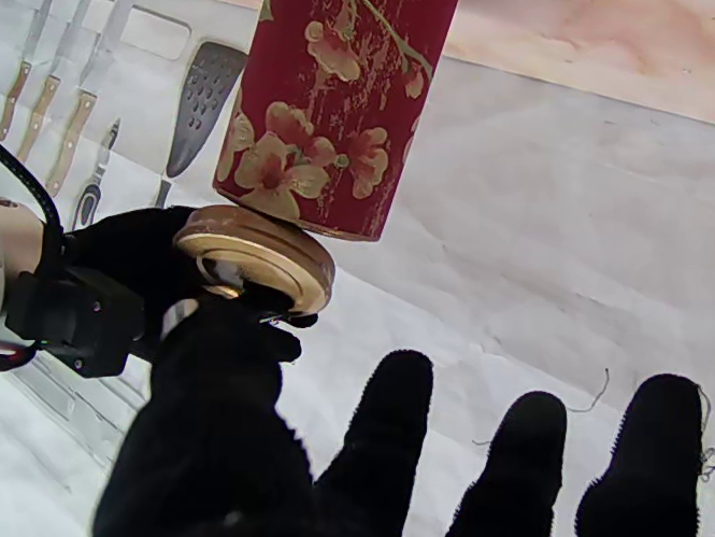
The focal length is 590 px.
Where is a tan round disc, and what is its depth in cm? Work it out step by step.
Location: (282, 260)
Edges: (194, 213), (330, 291)
Size in the image = √((330 - 194)² + (291 - 213)²) = 157 px
Actual size ≈ 8.0 cm
Depth = focal length × actual size / size in the image = 590 × 8.0 / 157 = 30.1 cm
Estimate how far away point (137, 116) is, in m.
0.708
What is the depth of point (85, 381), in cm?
71.0
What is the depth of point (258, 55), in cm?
28.9
